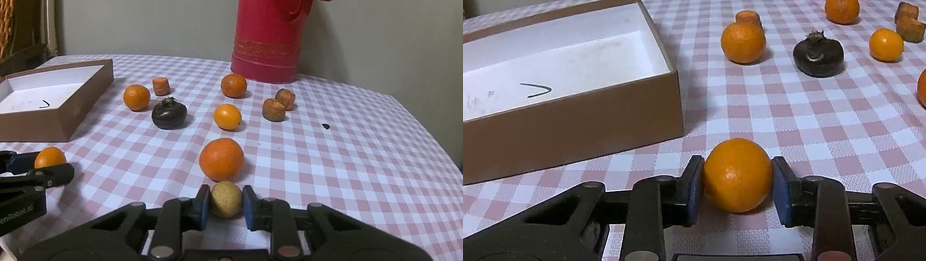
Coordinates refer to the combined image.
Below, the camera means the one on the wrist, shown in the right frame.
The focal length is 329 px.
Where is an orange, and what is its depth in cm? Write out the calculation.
Position in the image: (737, 174)
Edge pixels: (738, 137), (738, 213)
Span in pixels = 213 - 137 = 76 px
Physical span ~ 3.4 cm
Depth = focal length * physical span / span in pixels = 329 * 3.4 / 76 = 14.7 cm
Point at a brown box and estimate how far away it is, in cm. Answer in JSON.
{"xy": [532, 106], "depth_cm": 15.8}
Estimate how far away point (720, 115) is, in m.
0.23
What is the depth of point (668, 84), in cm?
18.7
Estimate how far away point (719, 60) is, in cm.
30.0
